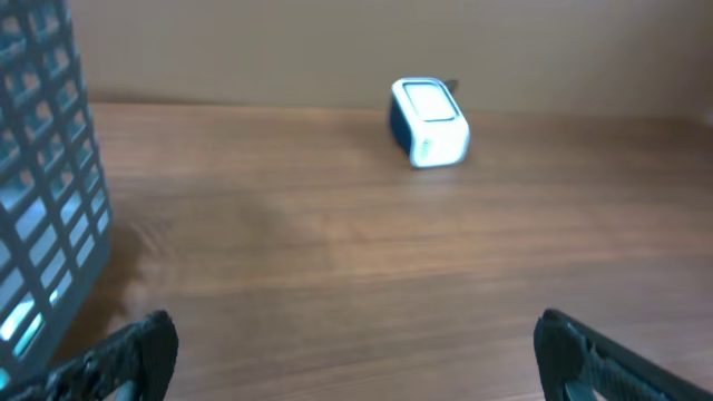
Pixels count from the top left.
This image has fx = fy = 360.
Which half of the picture (left or right) would you mask so that the part of the grey slotted basket at pixel [56, 212] stays visible?
right
Swiping the white barcode scanner toward the gripper: left or right, from the camera's view?
left
Would the grey slotted basket at pixel [56, 212] mostly fit inside a crop of the image's left half?
yes
